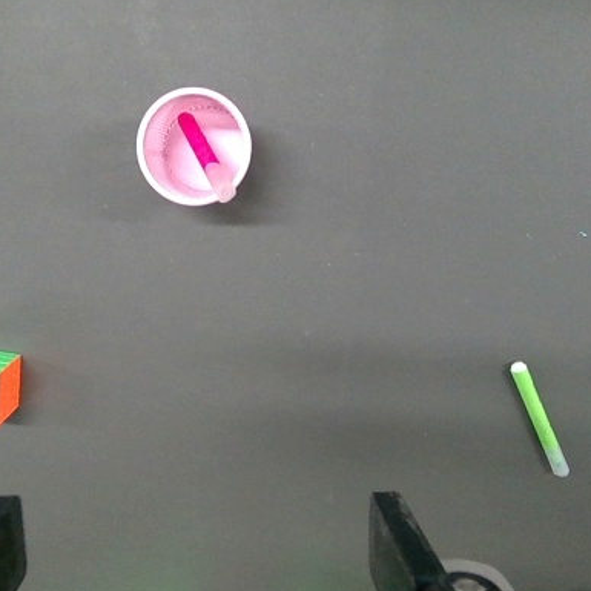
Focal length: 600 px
### Is the pink cup at (175, 168) within a radius of 30 cm around the gripper fingertips?
no

### The hot pink felt-tip marker at (217, 172): still ahead of the fingertips after they advance 10 cm in the direction they face?
yes

